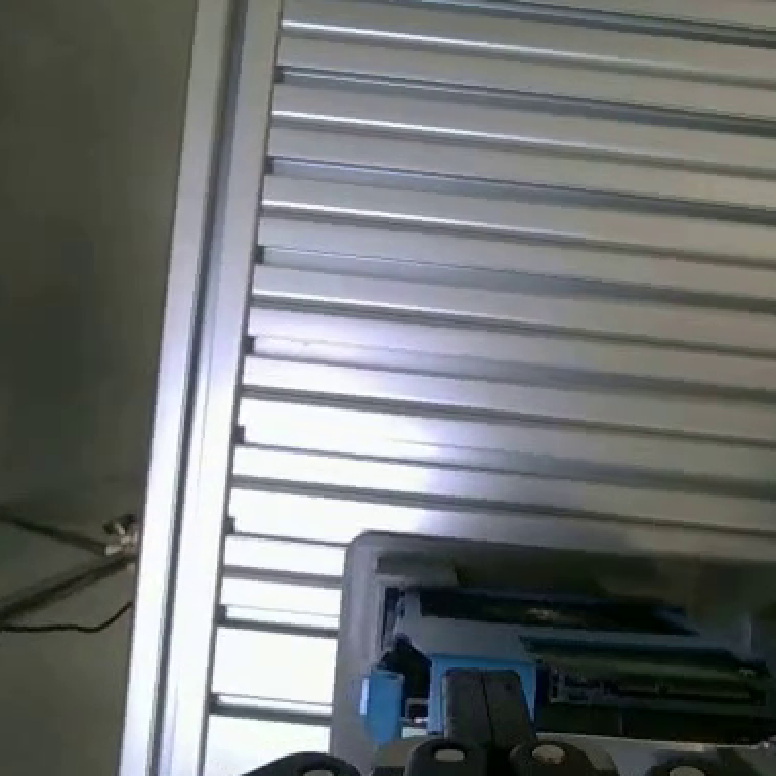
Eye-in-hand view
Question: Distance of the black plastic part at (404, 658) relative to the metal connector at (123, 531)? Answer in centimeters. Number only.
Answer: 69.9

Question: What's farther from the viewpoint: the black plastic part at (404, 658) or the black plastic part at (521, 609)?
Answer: black plastic part at (521, 609)

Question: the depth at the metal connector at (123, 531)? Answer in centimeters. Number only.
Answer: 83.6

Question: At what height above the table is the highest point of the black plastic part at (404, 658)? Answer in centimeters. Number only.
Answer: 15.8

